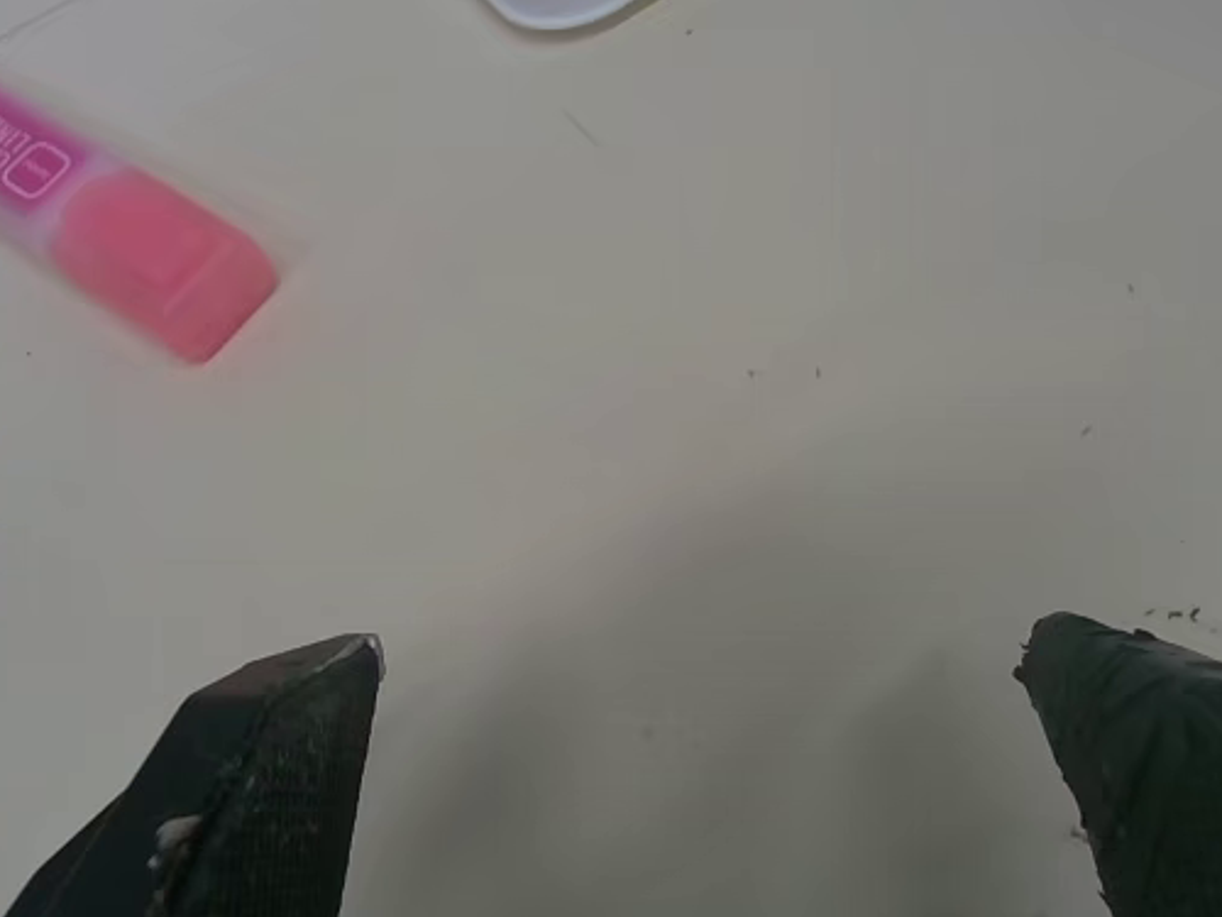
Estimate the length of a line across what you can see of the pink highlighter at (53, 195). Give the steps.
True size: about 2.3 cm
Opposite edges: (20, 245), (90, 142)
Apparent size = sqrt((90 - 20)^2 + (245 - 142)^2) = 125 px
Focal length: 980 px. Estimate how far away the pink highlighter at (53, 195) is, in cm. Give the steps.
Distance from the camera = focal length * true size / apparent size = 980 * 2.3 / 125 = 18.0 cm
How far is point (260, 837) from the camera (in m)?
0.069
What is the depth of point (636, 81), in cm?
19.6
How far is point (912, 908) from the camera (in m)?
0.127
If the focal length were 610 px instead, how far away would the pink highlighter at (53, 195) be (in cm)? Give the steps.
Distance from the camera = focal length * true size / apparent size = 610 * 2.3 / 125 = 11.2 cm
